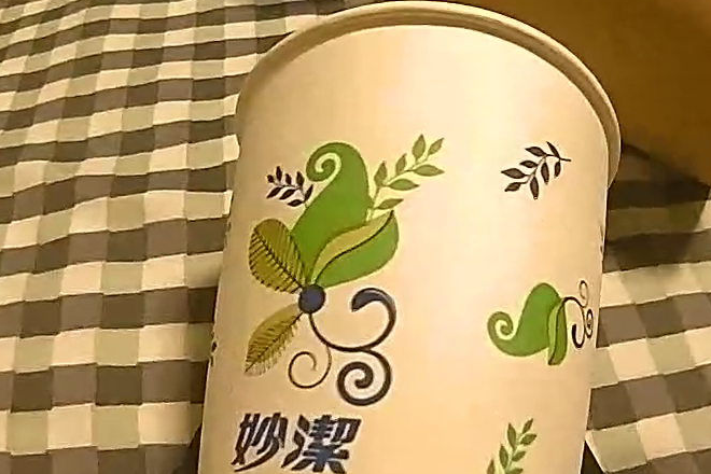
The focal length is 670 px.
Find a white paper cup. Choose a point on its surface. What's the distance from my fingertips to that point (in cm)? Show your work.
Where the fingertips would meet: pixel (387, 447), depth: about 13.1 cm
White paper cup: pixel (398, 394), depth: about 7.6 cm
Forward = object depth - fingertip depth = 7.6 - 13.1 = -5.5 cm
Right of the fingertips: about 0.1 cm
Down from the fingertips: about -2.1 cm
Distance = sqrt(forward^2 + right^2 + down^2) = sqrt((-5.5)^2 + 0.1^2 + (-2.1)^2) = 5.9 cm
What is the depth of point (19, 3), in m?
0.216
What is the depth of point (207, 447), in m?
0.087
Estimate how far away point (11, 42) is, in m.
0.201
